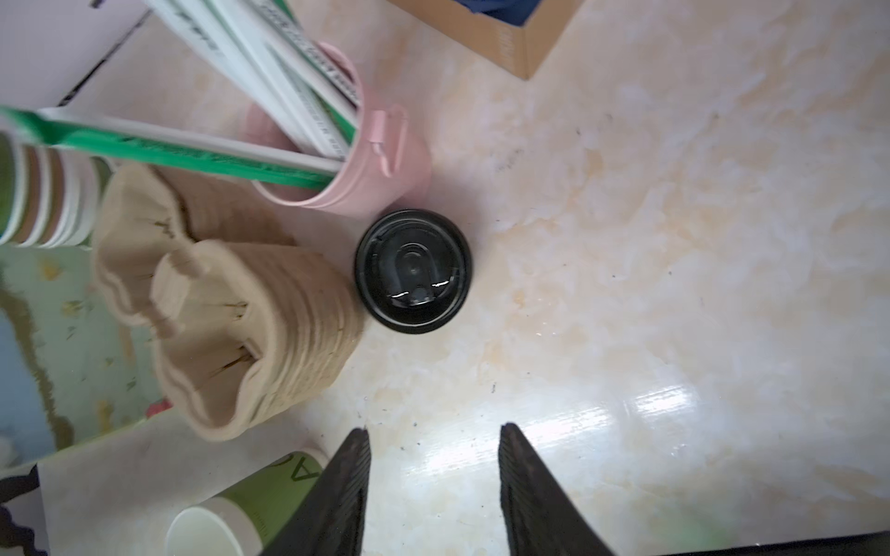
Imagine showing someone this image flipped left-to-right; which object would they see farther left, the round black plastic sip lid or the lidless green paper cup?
the round black plastic sip lid
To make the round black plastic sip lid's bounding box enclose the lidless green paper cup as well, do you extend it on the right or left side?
left
